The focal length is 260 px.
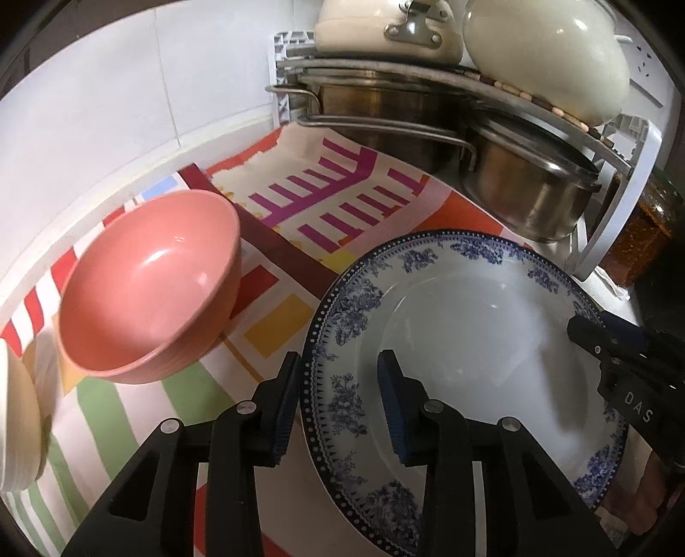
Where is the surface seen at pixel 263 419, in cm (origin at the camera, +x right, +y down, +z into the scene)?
(-2.4, 4.0, 7.3)

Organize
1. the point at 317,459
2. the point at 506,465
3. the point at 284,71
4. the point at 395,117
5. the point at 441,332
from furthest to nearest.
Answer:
the point at 284,71 > the point at 395,117 > the point at 441,332 > the point at 317,459 > the point at 506,465

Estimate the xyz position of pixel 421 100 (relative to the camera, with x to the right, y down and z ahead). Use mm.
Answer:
(76, -175, 186)

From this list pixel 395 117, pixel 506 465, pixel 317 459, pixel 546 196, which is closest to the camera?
pixel 506 465

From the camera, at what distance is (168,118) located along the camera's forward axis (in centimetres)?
19.8

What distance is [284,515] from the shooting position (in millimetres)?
83

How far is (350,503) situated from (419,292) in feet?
0.39

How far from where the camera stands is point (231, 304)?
0.12 m

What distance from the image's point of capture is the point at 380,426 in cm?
10.2

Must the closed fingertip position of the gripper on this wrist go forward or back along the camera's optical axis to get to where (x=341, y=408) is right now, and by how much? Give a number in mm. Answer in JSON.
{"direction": "back", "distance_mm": 27}

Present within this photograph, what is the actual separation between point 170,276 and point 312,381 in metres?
0.12

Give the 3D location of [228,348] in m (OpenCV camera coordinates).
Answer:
(-0.061, 0.031, 0.134)

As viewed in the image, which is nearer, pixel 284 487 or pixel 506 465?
pixel 506 465

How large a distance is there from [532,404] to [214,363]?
0.18 meters

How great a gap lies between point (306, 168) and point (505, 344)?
0.818ft

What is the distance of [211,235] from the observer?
139mm

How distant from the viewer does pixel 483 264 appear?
16.2 cm

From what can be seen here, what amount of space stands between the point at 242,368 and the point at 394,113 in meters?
0.24

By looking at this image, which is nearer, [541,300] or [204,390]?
[204,390]

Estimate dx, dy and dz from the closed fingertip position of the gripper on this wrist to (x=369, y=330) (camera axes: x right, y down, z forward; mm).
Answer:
(16, -15, 1)

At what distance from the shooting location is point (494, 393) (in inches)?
4.58

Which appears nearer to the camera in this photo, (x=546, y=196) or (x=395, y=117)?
(x=546, y=196)

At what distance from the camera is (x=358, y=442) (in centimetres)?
9.6

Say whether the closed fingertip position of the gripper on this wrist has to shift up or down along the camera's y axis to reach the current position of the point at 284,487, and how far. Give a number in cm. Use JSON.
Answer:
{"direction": "down", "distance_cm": 5.2}

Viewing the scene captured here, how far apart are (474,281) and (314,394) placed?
0.409 ft

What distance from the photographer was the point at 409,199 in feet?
0.74

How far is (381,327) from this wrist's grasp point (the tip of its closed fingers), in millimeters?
28
